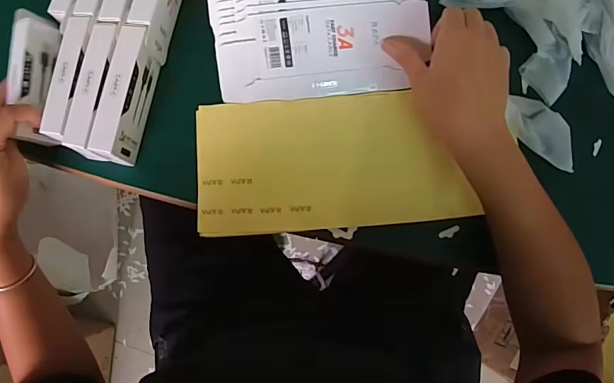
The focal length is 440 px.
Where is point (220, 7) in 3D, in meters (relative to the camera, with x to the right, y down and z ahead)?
(-0.078, -0.176, 0.384)

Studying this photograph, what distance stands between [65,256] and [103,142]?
705 millimetres

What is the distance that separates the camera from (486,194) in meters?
0.339

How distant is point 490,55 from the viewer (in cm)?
33.3

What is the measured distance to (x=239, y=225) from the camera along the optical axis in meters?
0.388

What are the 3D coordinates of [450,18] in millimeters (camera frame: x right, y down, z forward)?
(133, -142, 346)

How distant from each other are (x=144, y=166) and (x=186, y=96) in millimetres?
78

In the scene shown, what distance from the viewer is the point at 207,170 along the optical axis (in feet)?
1.292

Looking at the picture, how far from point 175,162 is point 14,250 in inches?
7.09

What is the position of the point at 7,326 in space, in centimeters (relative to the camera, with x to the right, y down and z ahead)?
(-28.3, 15.0, 34.3)

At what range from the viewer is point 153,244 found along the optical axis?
24.58 inches

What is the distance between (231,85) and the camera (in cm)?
39.4

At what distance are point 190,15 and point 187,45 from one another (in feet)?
0.115

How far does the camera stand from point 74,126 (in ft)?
1.092

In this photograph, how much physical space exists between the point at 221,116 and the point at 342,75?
12.1cm

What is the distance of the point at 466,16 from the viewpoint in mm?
345

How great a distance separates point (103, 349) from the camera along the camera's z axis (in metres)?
1.011
